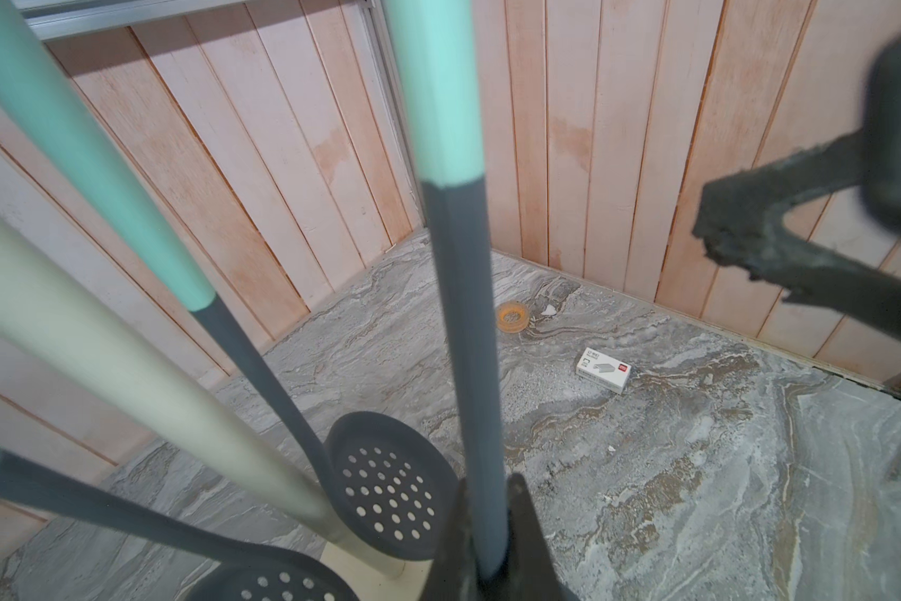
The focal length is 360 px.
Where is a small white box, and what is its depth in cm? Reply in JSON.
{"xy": [600, 367], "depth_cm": 40.9}
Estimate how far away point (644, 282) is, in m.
0.540
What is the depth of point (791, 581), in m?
0.276
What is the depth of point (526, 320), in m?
0.487
